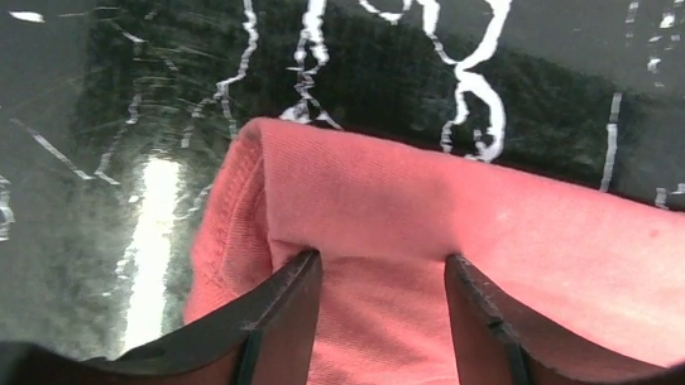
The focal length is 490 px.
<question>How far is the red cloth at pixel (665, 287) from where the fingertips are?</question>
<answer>100 mm.</answer>
